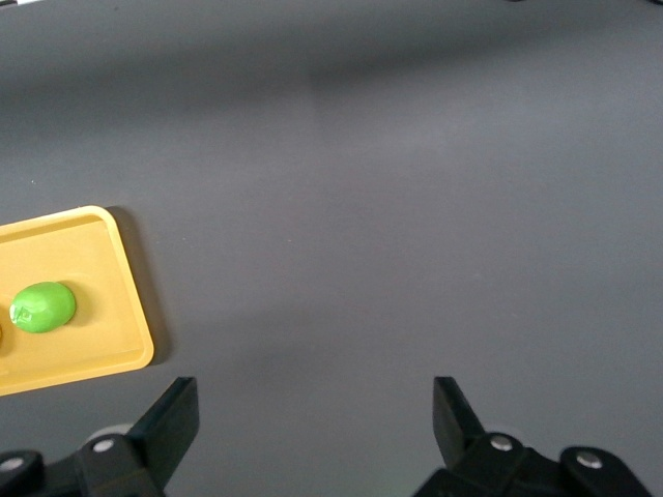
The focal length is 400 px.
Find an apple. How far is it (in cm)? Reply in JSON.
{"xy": [41, 308], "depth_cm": 59.0}
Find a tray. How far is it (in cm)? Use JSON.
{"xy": [71, 368], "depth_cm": 66.7}
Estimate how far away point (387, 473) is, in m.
0.68
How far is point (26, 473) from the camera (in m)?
0.10
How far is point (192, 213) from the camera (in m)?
0.62
